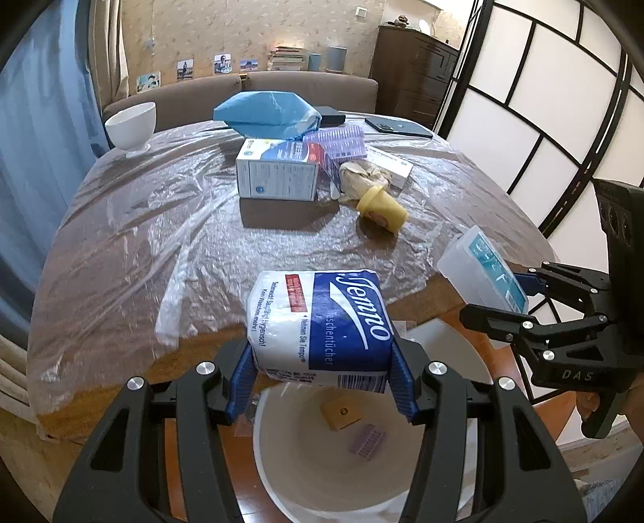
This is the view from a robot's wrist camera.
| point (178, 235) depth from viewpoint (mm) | 175 |
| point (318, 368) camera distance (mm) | 92 |
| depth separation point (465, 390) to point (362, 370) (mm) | 30 |
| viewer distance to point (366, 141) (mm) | 320 |
